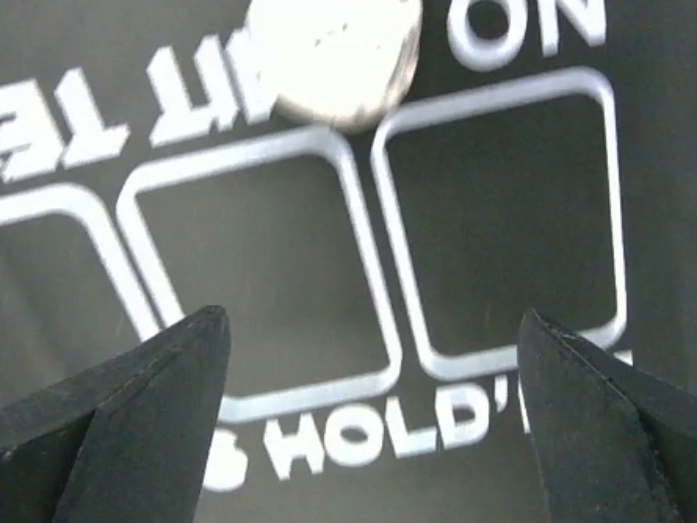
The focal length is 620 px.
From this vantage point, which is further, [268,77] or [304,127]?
[304,127]

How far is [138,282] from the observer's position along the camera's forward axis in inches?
8.14

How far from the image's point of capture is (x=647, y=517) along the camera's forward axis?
77 mm

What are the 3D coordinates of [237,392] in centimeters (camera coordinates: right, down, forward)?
(-4.0, 4.7, 22.6)

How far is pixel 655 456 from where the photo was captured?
0.245 ft

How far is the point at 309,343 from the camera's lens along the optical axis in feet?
0.71

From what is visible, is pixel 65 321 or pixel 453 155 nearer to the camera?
pixel 453 155

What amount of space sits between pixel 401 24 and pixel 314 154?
0.05 m

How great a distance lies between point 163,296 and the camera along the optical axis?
0.21 m

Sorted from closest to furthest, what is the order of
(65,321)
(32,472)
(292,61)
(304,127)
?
(32,472) < (292,61) < (304,127) < (65,321)

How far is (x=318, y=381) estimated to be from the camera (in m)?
0.22

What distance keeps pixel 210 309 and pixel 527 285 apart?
11.0 centimetres

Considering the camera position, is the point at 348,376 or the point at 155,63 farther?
the point at 348,376

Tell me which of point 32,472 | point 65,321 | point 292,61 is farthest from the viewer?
point 65,321

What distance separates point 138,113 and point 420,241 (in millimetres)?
93

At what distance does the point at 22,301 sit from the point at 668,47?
0.711ft

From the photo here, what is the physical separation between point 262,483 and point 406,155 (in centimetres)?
14.4

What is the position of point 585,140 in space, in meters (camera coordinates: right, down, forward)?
(0.071, -0.037, 0.181)

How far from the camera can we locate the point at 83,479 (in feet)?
0.26

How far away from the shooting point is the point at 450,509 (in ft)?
0.83

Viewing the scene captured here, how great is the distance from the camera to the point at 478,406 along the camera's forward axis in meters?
0.23

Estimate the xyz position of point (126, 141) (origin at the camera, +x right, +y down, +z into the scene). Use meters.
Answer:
(-0.065, -0.036, 0.185)

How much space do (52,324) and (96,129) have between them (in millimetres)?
73
